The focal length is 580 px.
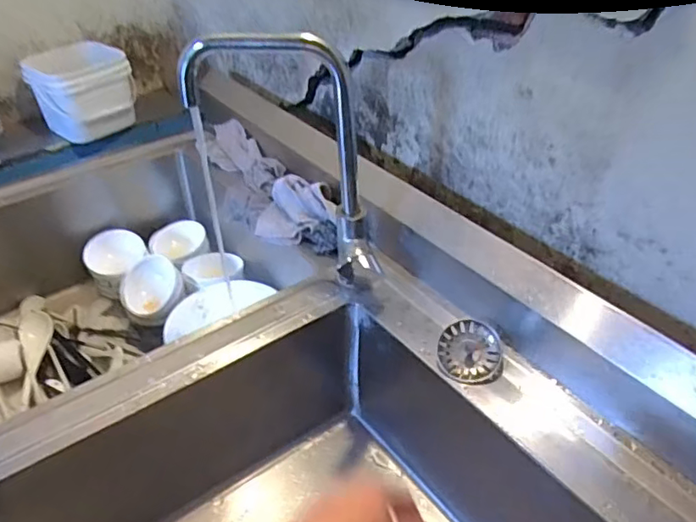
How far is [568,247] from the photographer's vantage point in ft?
2.368

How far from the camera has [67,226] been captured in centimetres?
120.4

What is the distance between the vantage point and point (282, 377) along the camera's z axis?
0.912 meters

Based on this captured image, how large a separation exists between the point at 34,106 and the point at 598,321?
1.203m

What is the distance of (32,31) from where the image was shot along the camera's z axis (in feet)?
3.937

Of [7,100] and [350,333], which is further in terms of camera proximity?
[7,100]

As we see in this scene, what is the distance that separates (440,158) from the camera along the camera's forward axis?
85.5 cm

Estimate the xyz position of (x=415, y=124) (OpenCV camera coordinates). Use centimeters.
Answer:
(10.1, -20.4, 86.8)

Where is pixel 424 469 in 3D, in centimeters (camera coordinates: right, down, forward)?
(11.0, 30.2, 84.1)

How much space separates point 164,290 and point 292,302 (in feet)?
1.240

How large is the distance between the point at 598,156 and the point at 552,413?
0.292 m

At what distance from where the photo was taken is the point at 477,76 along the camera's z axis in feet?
2.409

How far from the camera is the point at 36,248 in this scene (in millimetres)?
1182

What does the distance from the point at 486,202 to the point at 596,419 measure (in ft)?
1.026

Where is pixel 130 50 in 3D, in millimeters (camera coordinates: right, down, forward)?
(-504, -489, 1324)

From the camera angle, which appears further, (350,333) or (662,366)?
(350,333)

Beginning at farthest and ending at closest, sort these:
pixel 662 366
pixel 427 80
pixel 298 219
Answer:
pixel 298 219, pixel 427 80, pixel 662 366

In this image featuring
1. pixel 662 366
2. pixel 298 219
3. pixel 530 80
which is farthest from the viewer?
pixel 298 219

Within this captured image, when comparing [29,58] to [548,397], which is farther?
[29,58]

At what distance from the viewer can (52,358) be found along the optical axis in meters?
1.007

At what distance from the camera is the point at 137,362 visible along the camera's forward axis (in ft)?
2.362

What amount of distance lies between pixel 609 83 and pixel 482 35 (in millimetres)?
180

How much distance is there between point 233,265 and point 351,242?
0.395 metres
